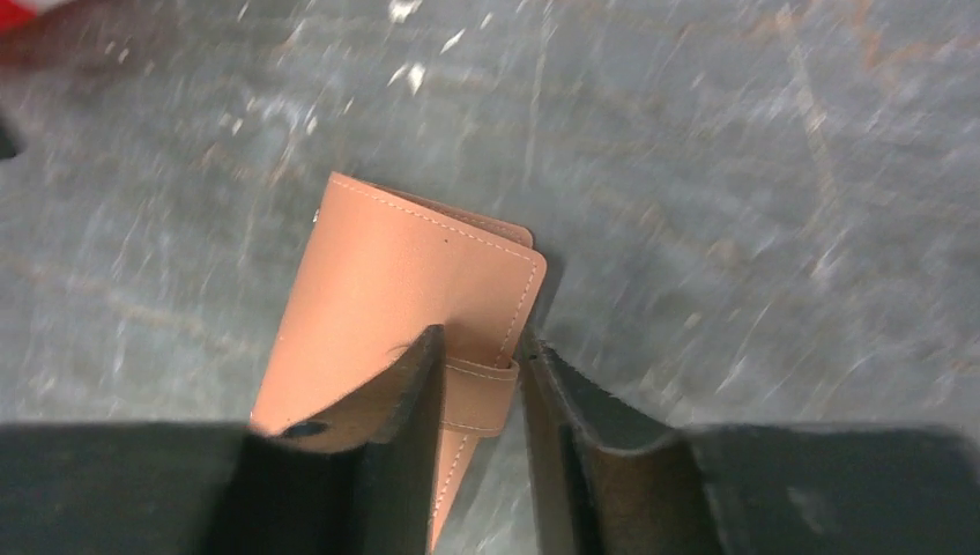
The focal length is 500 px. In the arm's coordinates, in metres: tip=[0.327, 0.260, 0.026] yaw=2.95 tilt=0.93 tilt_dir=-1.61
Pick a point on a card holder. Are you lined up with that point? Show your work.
Card holder: at (393, 288)
Going straight down, the gripper lands at: (485, 333)
Gap right in the picture ~ -0.028 m
Gap up in the picture ~ 0.014 m
Picture right, in the arm's axes = (cos(yaw), sin(yaw)) = (cos(2.95), sin(2.95)) = (-0.982, 0.190)
Picture up, in the arm's axes = (-sin(yaw), cos(yaw)) = (-0.190, -0.982)
Move = gap right * picture right + gap up * picture up = -0.028 * (-0.982, 0.190) + 0.014 * (-0.190, -0.982) = (0.025, -0.019) m
Target = tip + move = (0.327, 0.260) + (0.025, -0.019) = (0.352, 0.241) m
Length of the move = sqrt(0.025**2 + (-0.019)**2) = 0.031 m
Lined up (within 0.02 m)? 0.031 >= 0.02, so no
